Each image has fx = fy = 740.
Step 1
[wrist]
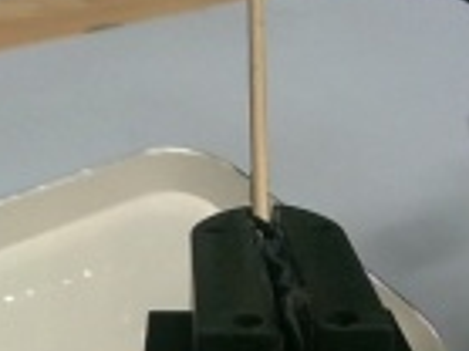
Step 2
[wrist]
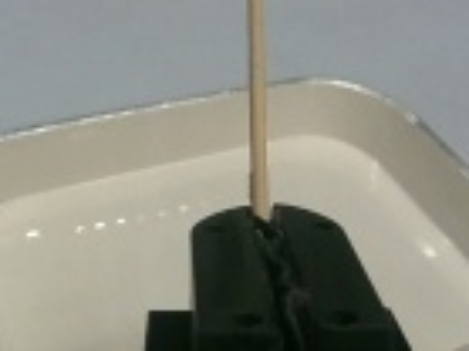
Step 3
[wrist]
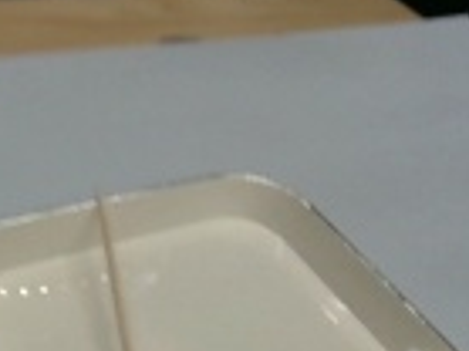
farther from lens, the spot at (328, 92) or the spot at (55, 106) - the spot at (328, 92)
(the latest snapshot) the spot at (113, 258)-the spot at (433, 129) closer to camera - the spot at (113, 258)
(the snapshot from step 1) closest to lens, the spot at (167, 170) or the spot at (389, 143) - the spot at (167, 170)
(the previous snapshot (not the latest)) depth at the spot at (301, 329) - 8.0 cm
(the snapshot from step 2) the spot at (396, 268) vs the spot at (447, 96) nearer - the spot at (396, 268)
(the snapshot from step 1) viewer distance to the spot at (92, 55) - 39.9 cm
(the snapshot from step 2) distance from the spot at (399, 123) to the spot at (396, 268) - 5.0 cm
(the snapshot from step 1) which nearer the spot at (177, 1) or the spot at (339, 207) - the spot at (339, 207)
